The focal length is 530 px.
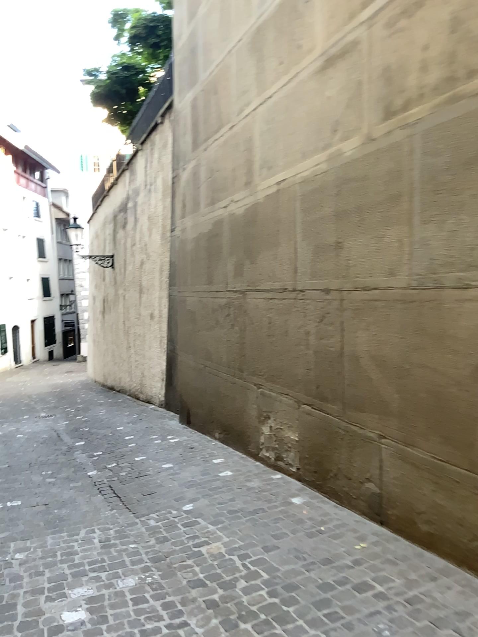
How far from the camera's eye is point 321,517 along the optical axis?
3434 millimetres

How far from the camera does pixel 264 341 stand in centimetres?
480

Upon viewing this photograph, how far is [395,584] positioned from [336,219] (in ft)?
7.24

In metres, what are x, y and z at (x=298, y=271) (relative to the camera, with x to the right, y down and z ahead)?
(0.47, -0.31, 4.11)

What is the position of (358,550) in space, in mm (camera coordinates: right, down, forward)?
(668, 1322, 2930)

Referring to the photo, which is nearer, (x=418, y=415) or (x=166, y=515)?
(x=418, y=415)

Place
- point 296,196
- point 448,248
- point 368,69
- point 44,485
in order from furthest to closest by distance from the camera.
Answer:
point 44,485, point 296,196, point 368,69, point 448,248

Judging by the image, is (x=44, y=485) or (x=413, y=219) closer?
(x=413, y=219)

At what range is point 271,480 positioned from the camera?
171 inches

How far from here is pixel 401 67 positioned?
9.62 feet

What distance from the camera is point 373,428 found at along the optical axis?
10.9ft

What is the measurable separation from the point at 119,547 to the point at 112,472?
166 centimetres

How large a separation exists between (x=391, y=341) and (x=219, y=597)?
1.66 metres

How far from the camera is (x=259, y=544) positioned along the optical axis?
3117 mm

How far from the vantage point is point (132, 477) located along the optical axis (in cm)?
467

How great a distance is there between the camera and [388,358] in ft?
10.3

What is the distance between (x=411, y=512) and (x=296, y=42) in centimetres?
340

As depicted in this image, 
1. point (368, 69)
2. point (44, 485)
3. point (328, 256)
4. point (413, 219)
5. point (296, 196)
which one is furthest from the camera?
point (44, 485)

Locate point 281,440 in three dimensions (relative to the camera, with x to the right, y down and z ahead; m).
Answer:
(0.37, 1.11, 4.56)

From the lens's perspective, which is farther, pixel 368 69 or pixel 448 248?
pixel 368 69

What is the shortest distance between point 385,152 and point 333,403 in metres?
1.73

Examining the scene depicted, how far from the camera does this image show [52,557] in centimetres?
316

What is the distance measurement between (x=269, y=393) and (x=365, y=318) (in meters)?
1.68
